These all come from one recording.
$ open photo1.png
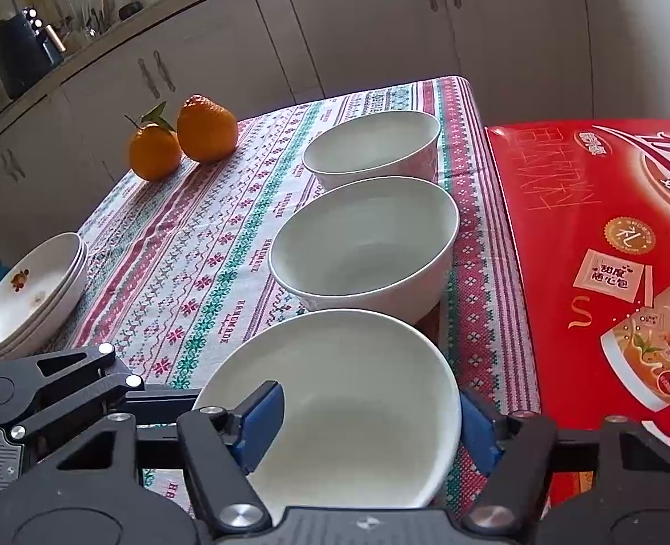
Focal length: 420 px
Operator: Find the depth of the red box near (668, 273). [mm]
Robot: 216 mm
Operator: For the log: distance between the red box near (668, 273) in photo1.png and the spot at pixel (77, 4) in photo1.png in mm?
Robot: 2075 mm
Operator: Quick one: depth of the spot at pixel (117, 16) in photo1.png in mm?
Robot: 1357 mm
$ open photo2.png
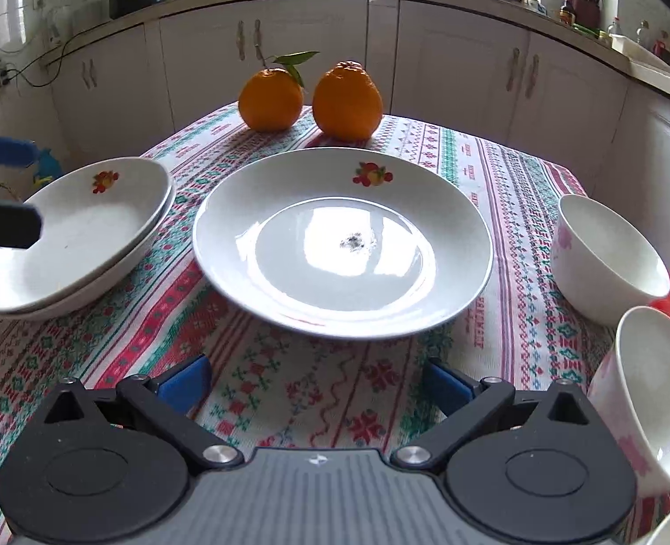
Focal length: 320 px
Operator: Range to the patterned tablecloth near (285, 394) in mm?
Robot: 142 mm
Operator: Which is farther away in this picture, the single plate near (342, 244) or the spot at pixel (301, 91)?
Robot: The spot at pixel (301, 91)
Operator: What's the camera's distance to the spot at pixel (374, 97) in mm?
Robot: 322 mm
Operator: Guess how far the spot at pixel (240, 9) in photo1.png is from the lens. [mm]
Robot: 960 mm
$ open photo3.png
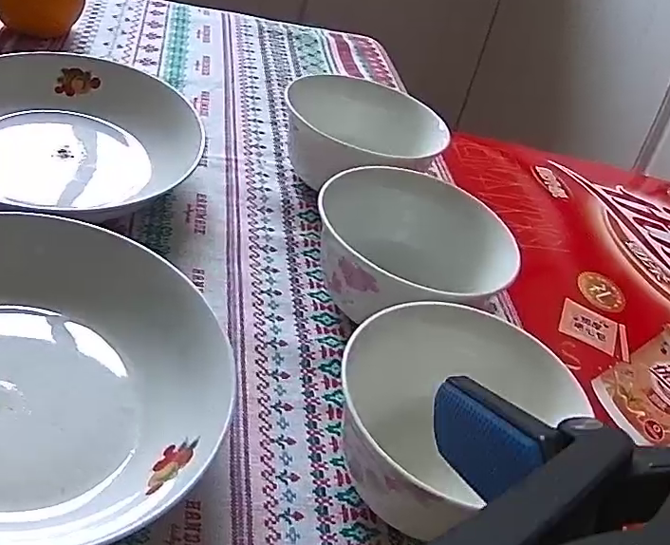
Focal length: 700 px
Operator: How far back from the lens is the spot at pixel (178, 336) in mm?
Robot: 300 mm
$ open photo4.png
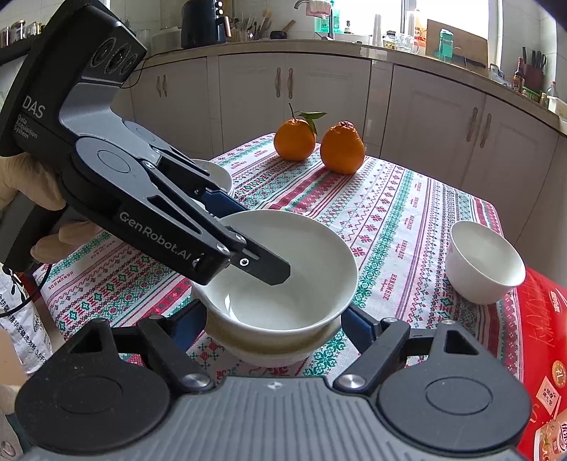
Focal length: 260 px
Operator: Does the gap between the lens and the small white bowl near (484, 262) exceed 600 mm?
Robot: No
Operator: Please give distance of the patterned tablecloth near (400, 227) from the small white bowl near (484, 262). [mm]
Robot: 129 mm
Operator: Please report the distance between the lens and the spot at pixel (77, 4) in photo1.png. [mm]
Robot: 1303 mm
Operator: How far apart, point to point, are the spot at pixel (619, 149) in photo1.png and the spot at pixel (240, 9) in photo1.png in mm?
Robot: 1011 mm
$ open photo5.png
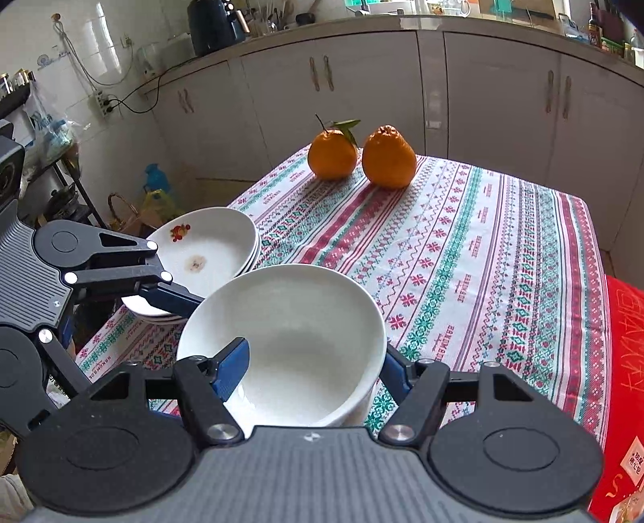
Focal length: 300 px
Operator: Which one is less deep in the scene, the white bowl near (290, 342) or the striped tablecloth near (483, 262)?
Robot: The white bowl
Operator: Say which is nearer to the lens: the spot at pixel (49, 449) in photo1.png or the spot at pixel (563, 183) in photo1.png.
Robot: The spot at pixel (49, 449) in photo1.png
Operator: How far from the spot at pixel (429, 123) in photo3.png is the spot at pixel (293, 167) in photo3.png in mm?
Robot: 98 mm
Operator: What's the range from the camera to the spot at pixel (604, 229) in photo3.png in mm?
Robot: 551 mm
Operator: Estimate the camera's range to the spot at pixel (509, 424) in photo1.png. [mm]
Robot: 91 mm
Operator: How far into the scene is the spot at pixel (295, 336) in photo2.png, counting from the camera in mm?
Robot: 167 mm
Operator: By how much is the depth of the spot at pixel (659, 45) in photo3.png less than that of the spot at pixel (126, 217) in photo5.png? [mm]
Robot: 588 mm
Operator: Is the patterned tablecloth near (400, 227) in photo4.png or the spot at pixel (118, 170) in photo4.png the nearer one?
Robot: The spot at pixel (118, 170) in photo4.png
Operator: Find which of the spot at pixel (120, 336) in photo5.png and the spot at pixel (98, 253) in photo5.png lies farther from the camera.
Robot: The spot at pixel (120, 336) in photo5.png
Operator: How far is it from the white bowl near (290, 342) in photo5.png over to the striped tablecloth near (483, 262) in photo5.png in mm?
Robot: 242 mm
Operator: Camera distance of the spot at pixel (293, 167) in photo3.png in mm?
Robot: 462 mm
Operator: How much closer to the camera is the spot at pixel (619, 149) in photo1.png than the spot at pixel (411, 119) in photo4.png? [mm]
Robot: 528 mm
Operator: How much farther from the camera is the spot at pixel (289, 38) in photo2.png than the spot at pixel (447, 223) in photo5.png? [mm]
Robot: 465 mm
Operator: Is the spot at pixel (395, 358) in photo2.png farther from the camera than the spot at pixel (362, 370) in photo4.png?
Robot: Yes
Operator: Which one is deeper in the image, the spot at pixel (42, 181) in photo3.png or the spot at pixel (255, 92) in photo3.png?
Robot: The spot at pixel (255, 92) in photo3.png
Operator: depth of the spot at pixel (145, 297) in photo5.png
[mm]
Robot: 161 mm
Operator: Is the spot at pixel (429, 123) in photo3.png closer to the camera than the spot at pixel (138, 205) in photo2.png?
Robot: No
